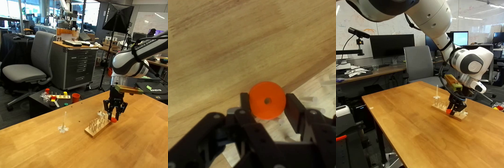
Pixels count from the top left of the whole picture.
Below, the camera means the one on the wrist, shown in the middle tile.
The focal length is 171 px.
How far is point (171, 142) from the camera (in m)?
0.185
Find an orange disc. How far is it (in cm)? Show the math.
Location: (267, 110)
Endpoints: (263, 119), (270, 81)
Size in pixels = sqrt((270 - 263)^2 + (119 - 81)^2) = 39 px
Real size ≈ 3.7 cm
Depth = focal length * real size / size in pixels = 171 * 3.7 / 39 = 16.2 cm
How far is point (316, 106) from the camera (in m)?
0.201
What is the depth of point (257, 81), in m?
0.204
